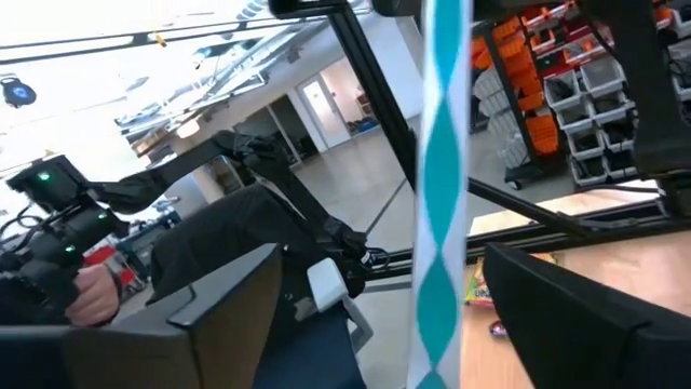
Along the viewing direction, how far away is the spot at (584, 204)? 25.8in.
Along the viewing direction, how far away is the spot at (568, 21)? 71.1in.
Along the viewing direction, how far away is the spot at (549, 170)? 99.3in.
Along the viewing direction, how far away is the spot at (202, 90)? 198.2in.
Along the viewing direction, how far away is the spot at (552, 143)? 93.7in.
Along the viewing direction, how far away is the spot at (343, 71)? 208.4in.
